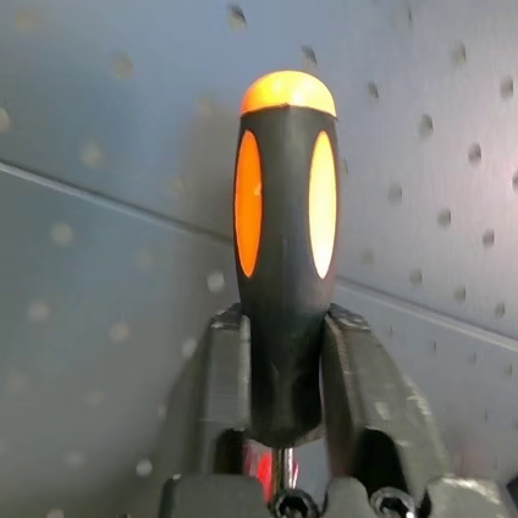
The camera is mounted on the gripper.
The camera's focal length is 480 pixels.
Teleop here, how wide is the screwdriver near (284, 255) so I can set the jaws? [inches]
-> 0.9 inches.
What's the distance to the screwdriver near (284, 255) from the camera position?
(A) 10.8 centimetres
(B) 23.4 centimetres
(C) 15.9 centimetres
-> A
